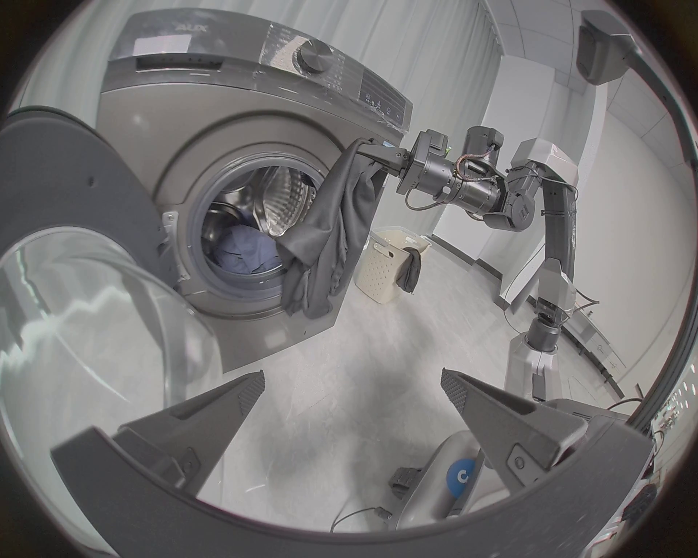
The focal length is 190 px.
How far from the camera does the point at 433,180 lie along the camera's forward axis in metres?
0.22

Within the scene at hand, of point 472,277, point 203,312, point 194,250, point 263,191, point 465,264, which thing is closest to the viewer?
point 194,250

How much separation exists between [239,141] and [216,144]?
36 mm

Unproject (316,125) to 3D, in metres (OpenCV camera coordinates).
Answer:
(-0.056, -0.267, 0.272)

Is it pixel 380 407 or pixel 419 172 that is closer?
pixel 419 172

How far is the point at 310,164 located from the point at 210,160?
0.18 metres

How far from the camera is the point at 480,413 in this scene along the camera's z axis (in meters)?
0.06

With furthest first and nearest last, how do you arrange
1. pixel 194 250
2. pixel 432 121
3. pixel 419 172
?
1. pixel 432 121
2. pixel 194 250
3. pixel 419 172

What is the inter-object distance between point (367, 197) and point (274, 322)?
0.43m

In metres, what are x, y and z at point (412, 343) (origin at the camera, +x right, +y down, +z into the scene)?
(0.317, 0.324, 0.875)

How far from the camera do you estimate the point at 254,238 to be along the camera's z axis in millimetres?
531

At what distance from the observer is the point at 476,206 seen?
237mm

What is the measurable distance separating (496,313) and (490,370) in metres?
0.80

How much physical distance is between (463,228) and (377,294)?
193.8 centimetres

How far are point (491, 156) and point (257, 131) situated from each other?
0.35 meters

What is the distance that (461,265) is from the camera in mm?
2121

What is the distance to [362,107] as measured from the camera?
0.29 metres

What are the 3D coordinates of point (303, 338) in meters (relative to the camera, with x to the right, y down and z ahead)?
(-0.173, 0.229, 0.687)

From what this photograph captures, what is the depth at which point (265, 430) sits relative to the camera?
1.385 ft

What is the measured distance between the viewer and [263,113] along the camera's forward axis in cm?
21.1

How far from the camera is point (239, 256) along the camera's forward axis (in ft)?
1.68

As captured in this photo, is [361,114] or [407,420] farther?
[407,420]
